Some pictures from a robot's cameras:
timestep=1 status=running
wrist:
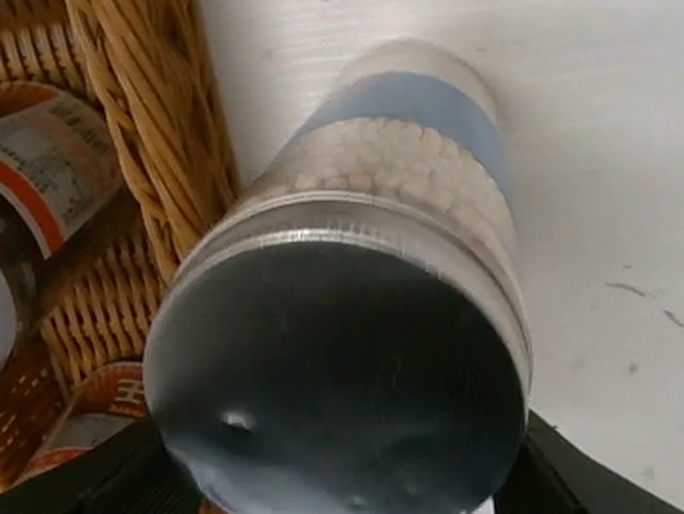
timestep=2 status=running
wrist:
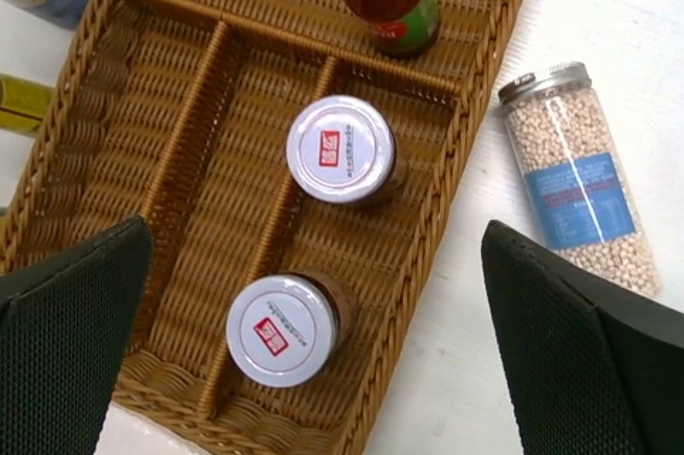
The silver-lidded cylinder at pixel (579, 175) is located 235 mm from the end effector's fingertips.
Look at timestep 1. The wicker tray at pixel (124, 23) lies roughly 103 mm from the fingertips.
